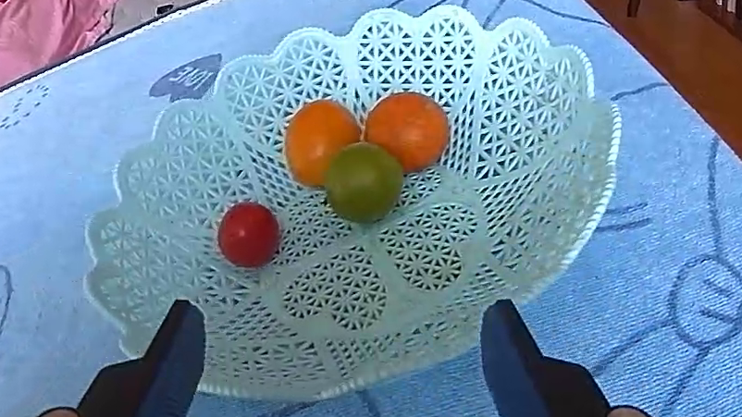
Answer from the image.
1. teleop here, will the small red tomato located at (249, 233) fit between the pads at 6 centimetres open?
yes
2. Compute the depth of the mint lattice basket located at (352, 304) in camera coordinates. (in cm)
22.4 centimetres from the camera.
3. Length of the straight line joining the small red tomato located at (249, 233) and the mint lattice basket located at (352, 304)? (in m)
It comes to 0.055 metres.
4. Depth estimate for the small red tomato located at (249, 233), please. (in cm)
It's roughly 24.5 centimetres from the lens.
